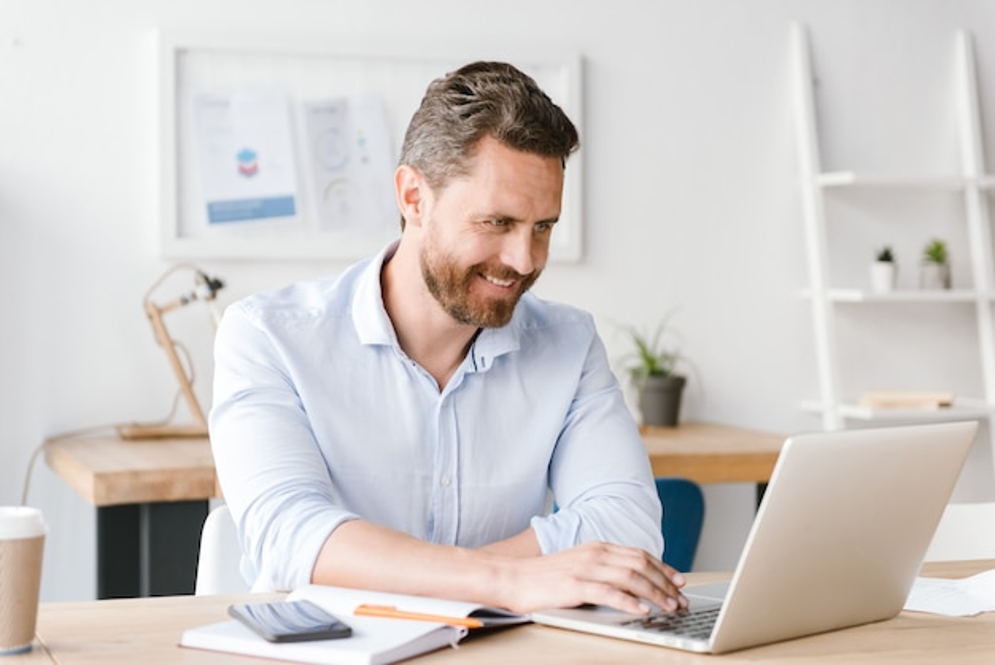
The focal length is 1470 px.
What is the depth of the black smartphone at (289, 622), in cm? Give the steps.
Edges: (227, 611), (352, 634)
Real size across the view ≈ 12.3 cm
Size in pixels = √((352 − 227)² + (634 − 611)²) = 127 px
Distance = focal length × real size / size in pixels = 1470 × 12.3 / 127 = 142.4 cm
